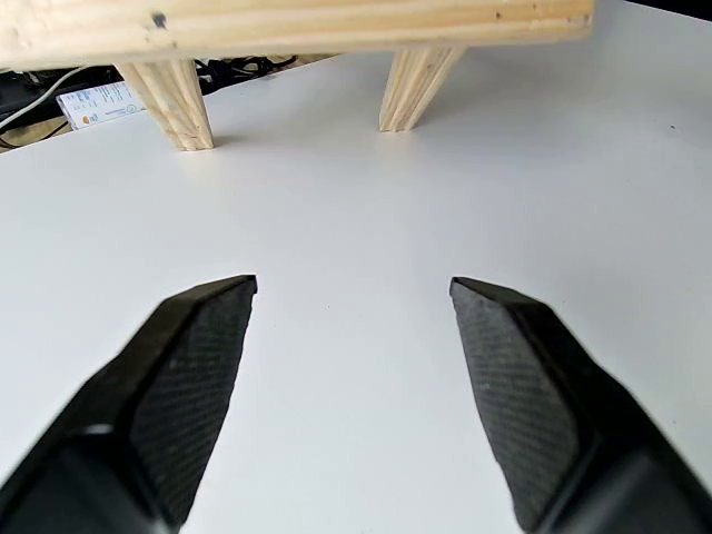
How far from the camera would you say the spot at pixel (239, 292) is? Maybe 9.0 cm.
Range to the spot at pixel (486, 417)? About 7.8 cm from the camera.
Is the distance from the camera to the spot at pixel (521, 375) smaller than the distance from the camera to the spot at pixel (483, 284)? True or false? true
